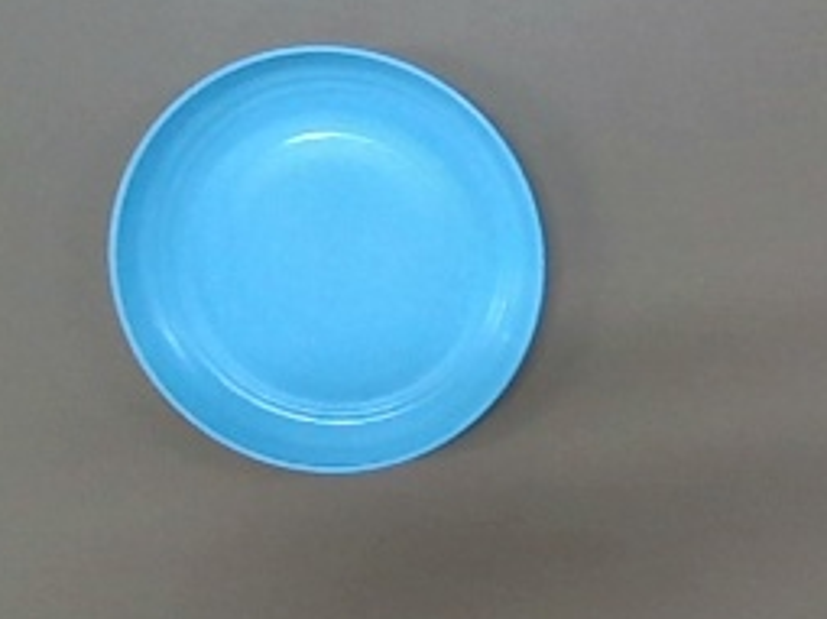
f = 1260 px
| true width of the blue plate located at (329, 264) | 20 cm |
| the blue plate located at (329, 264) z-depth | 59 cm |
